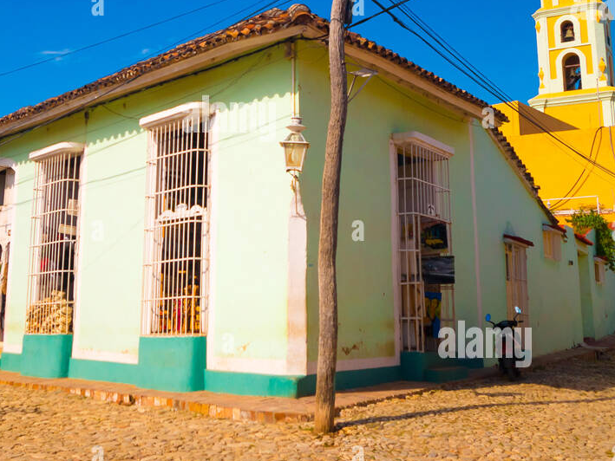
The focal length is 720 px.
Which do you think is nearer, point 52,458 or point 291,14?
point 52,458

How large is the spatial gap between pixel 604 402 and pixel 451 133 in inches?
177

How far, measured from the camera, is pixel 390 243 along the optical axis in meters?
9.53

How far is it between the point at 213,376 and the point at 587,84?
65.5 ft

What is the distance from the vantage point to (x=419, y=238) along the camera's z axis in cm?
997

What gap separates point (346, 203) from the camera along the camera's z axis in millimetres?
8704

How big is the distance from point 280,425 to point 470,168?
6337 millimetres

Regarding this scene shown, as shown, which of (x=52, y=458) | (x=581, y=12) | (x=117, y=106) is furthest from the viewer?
(x=581, y=12)

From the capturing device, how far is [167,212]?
361 inches

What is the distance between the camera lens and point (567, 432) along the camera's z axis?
6731 millimetres

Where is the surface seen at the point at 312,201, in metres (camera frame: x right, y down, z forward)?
(0.05, -0.33, 8.05)

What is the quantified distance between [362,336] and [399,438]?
2557 mm

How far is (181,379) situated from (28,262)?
4.27 meters

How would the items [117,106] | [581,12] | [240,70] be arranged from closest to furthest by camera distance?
1. [240,70]
2. [117,106]
3. [581,12]

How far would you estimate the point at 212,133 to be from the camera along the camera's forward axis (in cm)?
873

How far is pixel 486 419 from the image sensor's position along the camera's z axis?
23.8ft

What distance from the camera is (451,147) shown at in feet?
36.4

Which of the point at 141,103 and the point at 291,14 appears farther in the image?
the point at 141,103

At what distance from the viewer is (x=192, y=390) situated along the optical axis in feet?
27.3

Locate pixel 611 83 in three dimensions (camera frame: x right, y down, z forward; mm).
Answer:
(9806, -4818, 24246)

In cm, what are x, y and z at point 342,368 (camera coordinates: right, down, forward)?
(37, 155, 847)

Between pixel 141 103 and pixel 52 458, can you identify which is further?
pixel 141 103

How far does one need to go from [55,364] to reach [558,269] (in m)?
9.99
